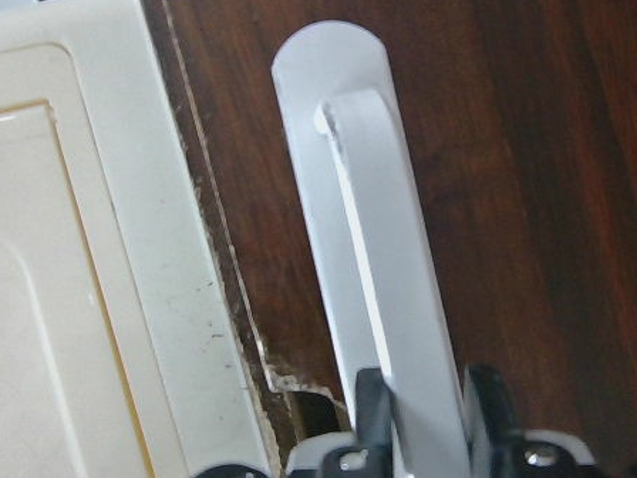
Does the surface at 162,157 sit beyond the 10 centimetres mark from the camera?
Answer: yes
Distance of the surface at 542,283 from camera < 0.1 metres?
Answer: no
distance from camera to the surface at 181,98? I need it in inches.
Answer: about 9.2 inches
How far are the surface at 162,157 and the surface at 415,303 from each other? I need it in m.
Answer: about 0.130 metres
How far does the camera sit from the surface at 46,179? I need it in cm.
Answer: about 23.7 centimetres
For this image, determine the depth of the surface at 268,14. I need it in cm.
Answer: about 17.3 centimetres
